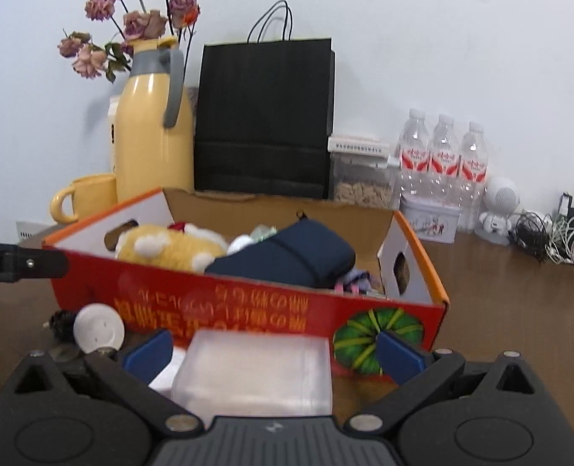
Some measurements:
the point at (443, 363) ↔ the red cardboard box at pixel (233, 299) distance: 13.7 cm.
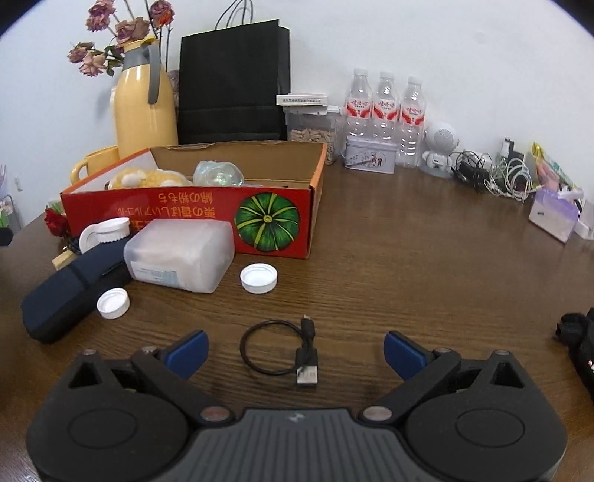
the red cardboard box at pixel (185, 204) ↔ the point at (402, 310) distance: 20.8 cm.
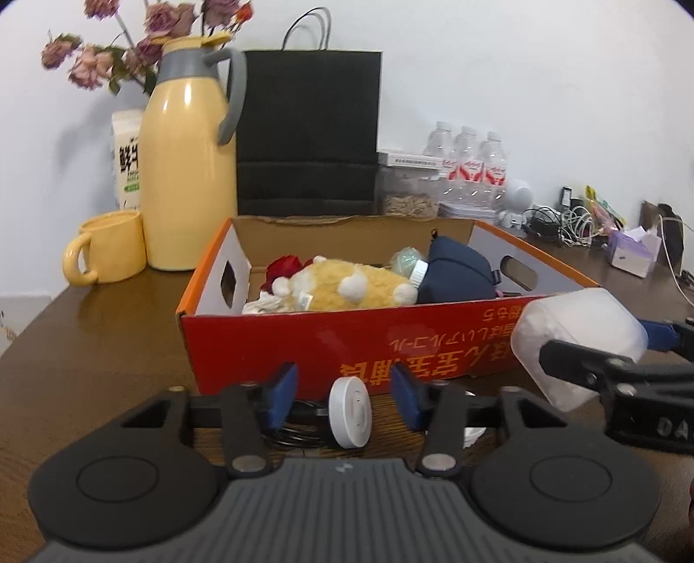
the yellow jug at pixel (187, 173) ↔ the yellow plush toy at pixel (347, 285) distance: 26.6 cm.
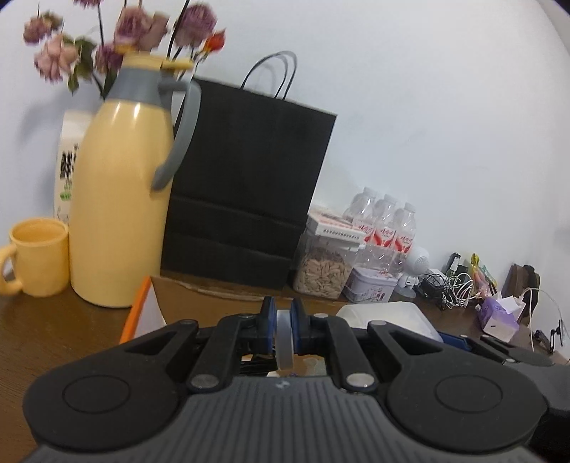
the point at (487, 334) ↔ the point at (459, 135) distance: 54.5 cm.
